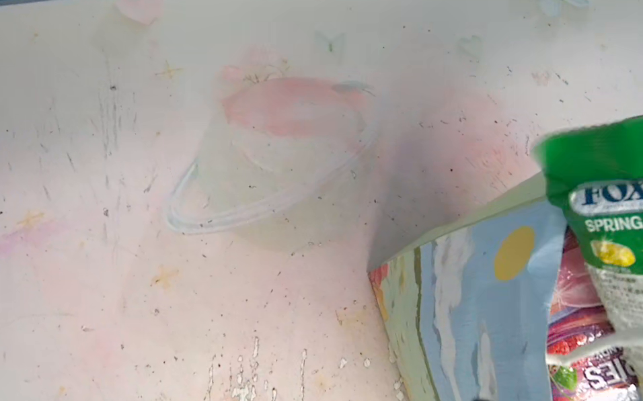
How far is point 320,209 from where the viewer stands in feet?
1.602

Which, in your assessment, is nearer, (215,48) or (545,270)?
(545,270)

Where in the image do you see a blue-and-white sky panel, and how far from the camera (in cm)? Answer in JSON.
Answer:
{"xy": [474, 313], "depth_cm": 25.7}

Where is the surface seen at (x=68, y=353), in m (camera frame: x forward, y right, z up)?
(0.416, -0.218, -0.121)

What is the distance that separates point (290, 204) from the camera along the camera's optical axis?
19.11 inches

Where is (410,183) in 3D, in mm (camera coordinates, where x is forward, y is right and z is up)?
(514, 103, 19)

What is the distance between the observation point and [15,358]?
410 millimetres

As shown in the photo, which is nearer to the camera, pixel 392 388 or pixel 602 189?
pixel 602 189

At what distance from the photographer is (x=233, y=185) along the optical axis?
48.4 cm

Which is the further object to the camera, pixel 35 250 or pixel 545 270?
pixel 35 250

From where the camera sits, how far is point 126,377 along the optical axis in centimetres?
41.6

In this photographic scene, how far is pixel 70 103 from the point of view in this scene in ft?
1.607

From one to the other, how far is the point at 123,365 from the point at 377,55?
41.9cm

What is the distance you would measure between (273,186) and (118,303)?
0.177 metres

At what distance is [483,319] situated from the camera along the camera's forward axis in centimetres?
24.6

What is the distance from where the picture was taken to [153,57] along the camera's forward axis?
1.707ft

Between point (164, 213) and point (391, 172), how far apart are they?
245mm

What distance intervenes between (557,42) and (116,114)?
0.585 metres
